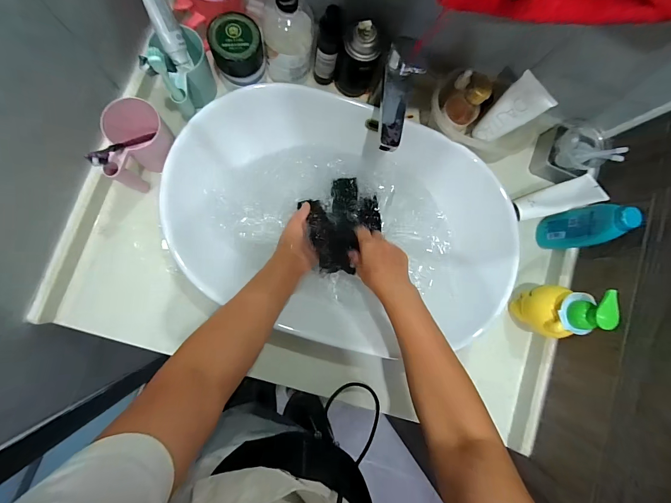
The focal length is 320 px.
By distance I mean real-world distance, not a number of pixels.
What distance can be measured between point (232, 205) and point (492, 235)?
456 mm

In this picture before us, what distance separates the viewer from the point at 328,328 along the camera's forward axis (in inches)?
20.78

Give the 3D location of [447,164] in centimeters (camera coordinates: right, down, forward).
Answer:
(20.0, -15.5, 57.6)

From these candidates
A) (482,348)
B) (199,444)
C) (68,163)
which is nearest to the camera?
(199,444)

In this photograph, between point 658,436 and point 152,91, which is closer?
point 658,436

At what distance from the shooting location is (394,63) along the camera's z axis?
1.529ft

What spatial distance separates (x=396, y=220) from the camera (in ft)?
2.080

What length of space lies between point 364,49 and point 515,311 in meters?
0.509

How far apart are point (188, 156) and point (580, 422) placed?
28.41 inches

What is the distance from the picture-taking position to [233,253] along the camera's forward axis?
551 mm

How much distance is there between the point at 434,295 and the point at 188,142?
495 mm

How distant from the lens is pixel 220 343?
35.4 cm

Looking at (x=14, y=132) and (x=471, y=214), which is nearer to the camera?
(x=14, y=132)

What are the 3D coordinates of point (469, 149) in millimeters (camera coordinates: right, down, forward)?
(230, -174, 552)

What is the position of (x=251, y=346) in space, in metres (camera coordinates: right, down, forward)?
(-0.100, 0.113, 0.384)

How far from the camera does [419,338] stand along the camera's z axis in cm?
41.2

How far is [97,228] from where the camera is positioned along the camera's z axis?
0.515 meters

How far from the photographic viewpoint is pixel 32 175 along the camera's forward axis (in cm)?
41.6

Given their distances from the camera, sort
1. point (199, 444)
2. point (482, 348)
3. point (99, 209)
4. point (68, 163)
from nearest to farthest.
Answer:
1. point (199, 444)
2. point (68, 163)
3. point (99, 209)
4. point (482, 348)

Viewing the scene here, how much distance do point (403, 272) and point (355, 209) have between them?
0.187 metres

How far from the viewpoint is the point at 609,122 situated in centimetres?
56.7

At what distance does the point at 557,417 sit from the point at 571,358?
98 millimetres
